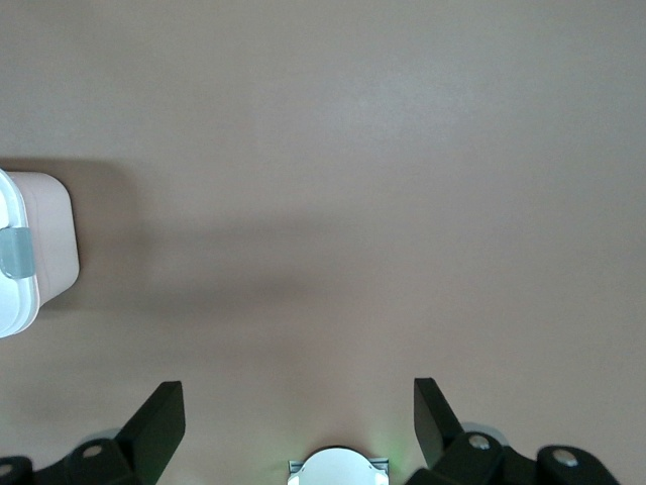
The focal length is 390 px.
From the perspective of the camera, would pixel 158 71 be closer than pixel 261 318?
Yes

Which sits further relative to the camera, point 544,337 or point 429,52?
point 544,337

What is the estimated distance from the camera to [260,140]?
0.601 m

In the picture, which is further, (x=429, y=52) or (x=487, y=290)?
(x=487, y=290)

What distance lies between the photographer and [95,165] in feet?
2.023

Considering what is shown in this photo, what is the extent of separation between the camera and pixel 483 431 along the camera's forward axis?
0.706 meters

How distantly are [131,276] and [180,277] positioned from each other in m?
0.084

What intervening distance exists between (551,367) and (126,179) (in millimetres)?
779

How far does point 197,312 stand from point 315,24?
0.493 meters

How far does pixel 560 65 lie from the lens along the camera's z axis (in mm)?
562

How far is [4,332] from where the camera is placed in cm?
52.2

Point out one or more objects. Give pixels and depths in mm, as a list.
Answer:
- box (45,243): 546 mm

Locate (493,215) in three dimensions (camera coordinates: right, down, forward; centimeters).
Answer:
(26.5, -4.5, 61.5)

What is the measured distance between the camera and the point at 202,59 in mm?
576

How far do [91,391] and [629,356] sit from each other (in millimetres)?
956

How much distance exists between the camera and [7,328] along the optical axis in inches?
20.31

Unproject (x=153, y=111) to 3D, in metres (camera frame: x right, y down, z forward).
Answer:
(-0.263, -0.203, 0.595)

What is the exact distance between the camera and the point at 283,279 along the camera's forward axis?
650 millimetres
